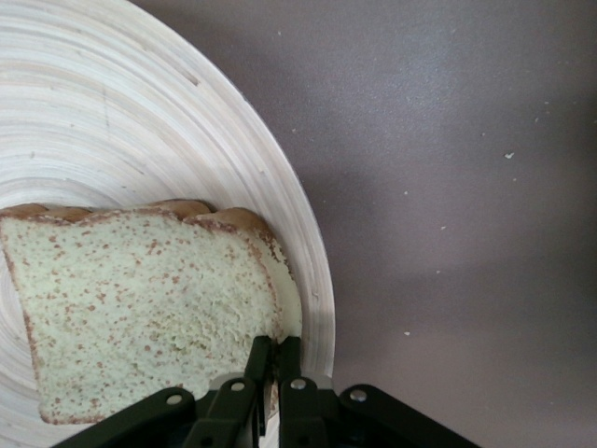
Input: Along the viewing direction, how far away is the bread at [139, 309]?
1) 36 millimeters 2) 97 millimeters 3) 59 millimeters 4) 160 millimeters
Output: 4)
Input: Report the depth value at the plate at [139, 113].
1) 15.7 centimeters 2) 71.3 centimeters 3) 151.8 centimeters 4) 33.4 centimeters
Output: 1)
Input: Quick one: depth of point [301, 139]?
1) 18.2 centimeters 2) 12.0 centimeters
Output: 1)
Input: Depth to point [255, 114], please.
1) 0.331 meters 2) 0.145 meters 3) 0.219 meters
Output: 2)
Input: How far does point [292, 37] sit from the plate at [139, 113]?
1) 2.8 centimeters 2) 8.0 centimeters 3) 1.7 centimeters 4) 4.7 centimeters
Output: 2)
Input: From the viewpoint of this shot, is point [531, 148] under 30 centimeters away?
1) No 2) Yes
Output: 2)
